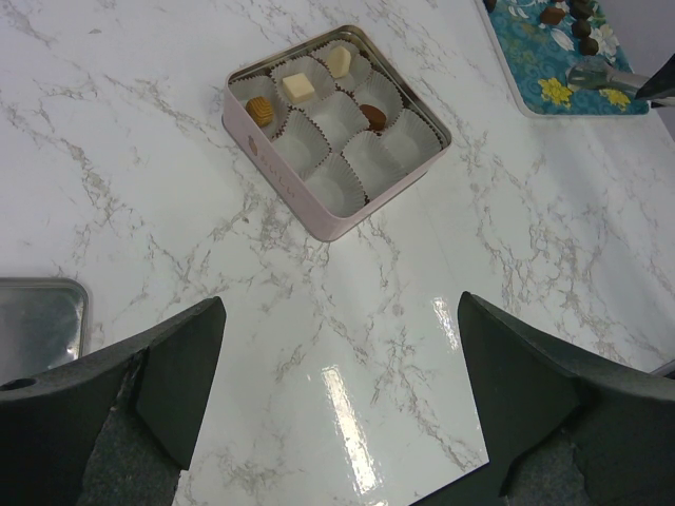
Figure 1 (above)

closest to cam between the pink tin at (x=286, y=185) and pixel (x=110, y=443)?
Pixel (x=110, y=443)
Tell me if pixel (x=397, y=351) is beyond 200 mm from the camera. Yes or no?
Yes
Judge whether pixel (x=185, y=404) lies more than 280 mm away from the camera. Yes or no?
No
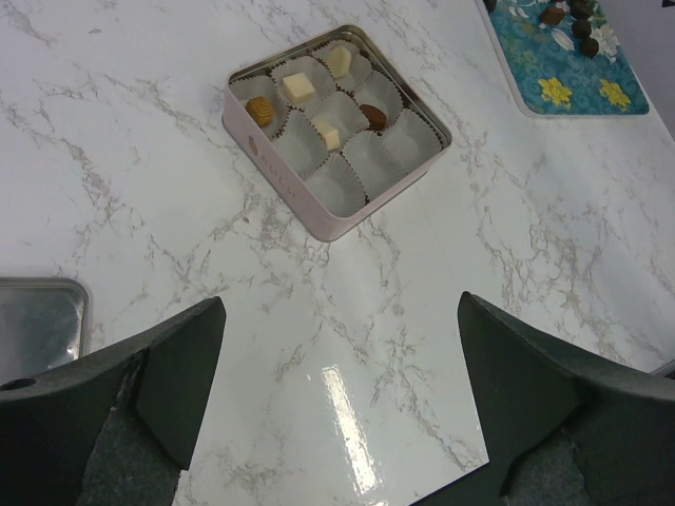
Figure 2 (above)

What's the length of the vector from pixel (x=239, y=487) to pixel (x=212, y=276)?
Around 177 mm
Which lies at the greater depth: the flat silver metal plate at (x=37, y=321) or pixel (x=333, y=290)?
Pixel (x=333, y=290)
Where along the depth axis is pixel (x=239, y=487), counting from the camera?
Around 329 mm
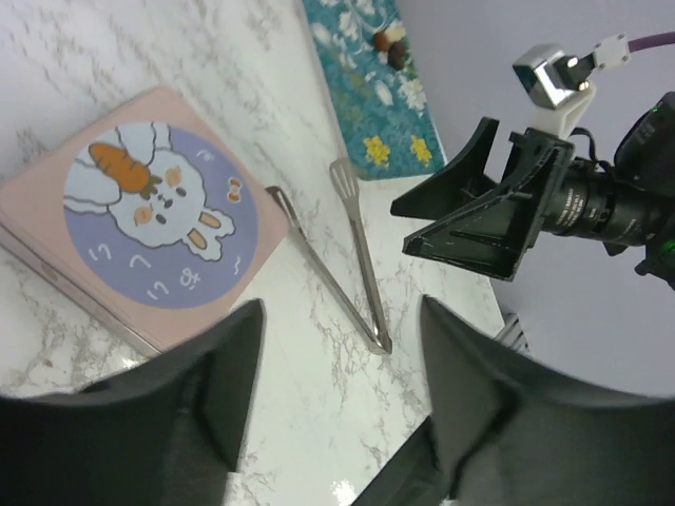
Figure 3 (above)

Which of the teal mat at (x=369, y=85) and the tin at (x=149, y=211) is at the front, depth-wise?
The tin
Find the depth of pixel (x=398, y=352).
Around 602 mm
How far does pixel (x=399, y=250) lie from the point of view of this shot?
Around 651 mm
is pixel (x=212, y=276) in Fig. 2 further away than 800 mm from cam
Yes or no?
No
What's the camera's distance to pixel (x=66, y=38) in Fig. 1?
Around 406 mm
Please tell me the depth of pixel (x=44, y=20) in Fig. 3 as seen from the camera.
Around 365 mm
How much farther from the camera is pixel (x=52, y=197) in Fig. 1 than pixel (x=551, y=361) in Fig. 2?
269 mm
